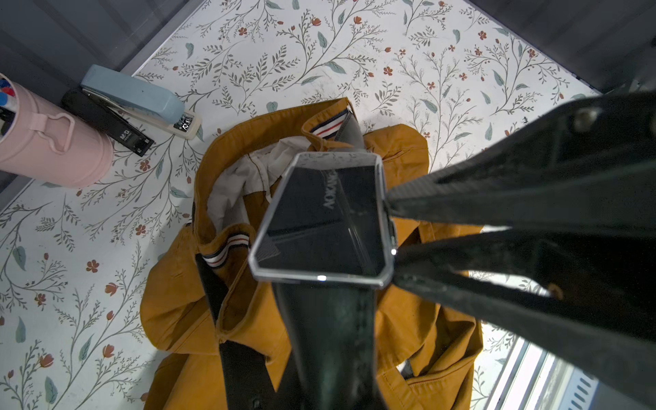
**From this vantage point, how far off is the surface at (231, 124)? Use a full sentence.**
The estimated depth of the surface at (231, 124) from the camera is 0.365m.

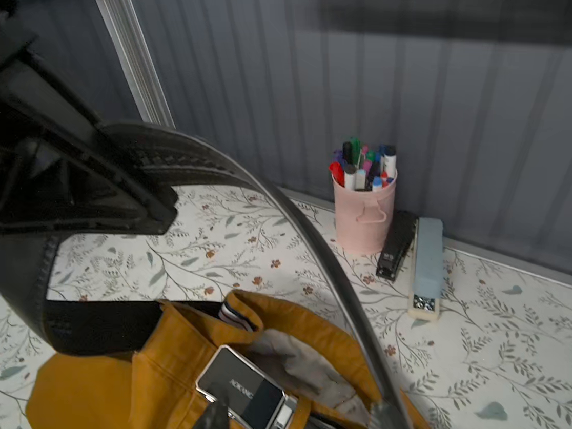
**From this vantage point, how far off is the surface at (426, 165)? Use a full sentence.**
The estimated depth of the surface at (426, 165) from the camera is 0.512m.

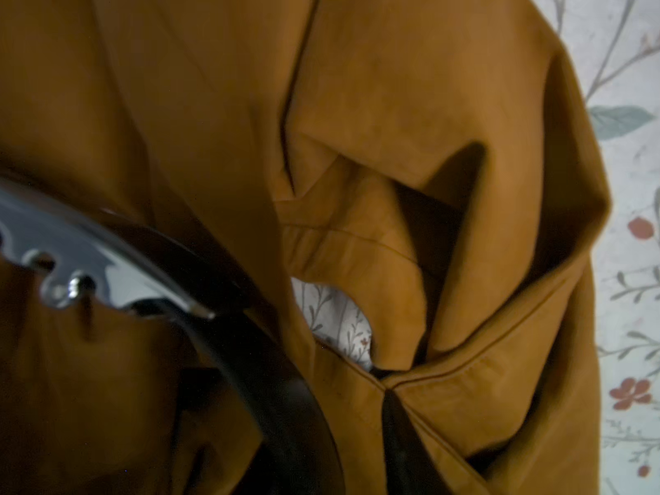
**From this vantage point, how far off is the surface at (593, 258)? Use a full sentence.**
The estimated depth of the surface at (593, 258) from the camera is 0.117m.

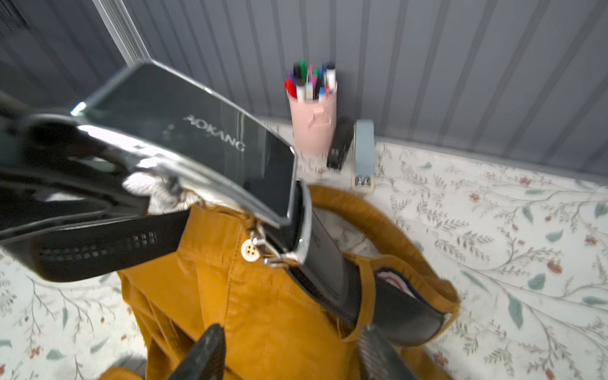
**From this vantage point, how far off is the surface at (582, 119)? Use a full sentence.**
The estimated depth of the surface at (582, 119) from the camera is 0.409m.

